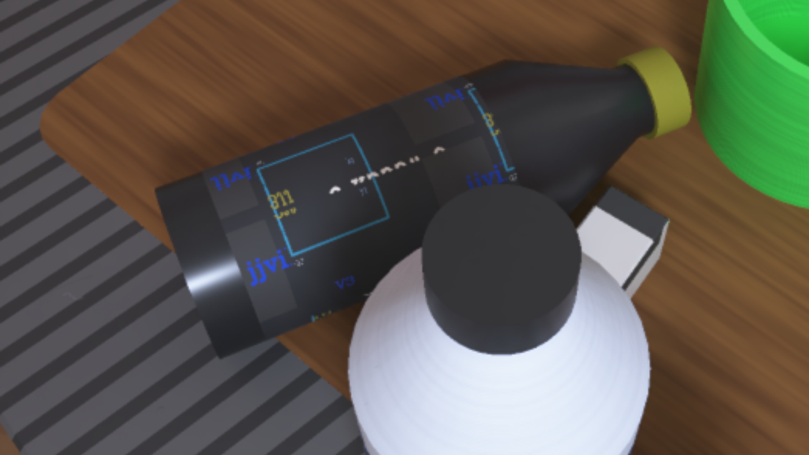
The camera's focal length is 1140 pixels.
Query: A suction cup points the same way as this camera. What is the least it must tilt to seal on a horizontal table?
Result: ~30°
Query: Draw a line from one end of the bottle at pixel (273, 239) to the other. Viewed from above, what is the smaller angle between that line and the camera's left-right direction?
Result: ~23°
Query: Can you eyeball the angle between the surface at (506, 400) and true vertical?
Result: ~33°
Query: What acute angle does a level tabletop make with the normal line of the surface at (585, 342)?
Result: ~32°
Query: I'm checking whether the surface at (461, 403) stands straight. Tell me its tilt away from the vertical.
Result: ~33°
